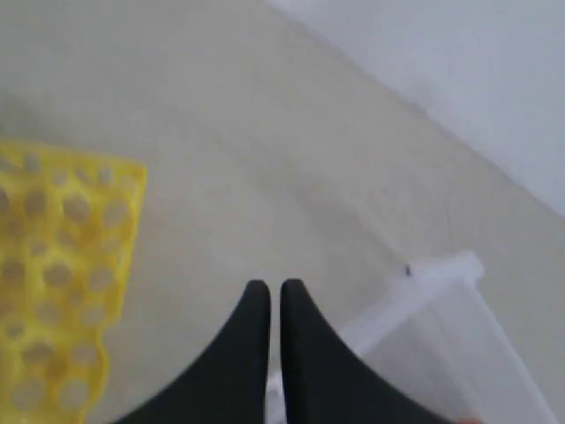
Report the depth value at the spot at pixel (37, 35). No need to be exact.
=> About 35 centimetres.
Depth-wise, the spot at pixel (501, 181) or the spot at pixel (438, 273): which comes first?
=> The spot at pixel (438, 273).
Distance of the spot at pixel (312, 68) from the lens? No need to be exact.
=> About 45 centimetres.
